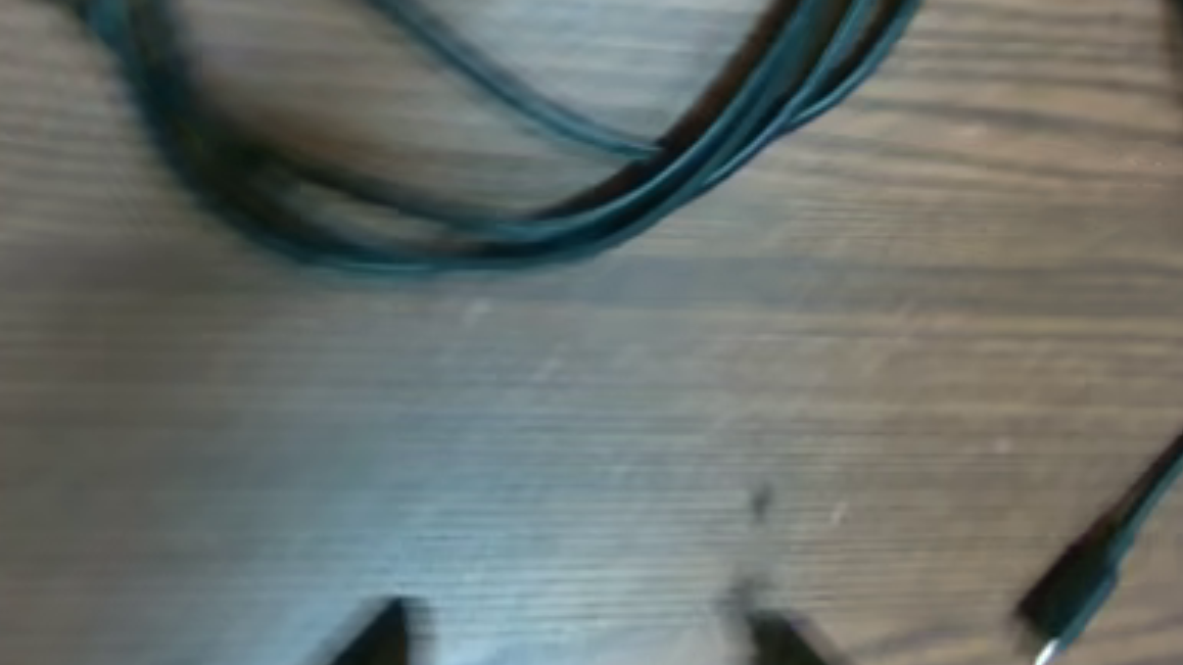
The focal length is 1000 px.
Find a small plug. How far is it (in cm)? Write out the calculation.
Position in the image: (1068, 596)
Opposite edges: (1034, 636), (1117, 546)
Span in pixels = sqrt((1117 - 1034)^2 + (636 - 546)^2) = 122 px
Physical span: about 3.1 cm
Depth = focal length * physical span / span in pixels = 1000 * 3.1 / 122 = 25.4 cm
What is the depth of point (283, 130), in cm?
18.9
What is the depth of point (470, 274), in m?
0.203
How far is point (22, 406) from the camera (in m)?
0.194
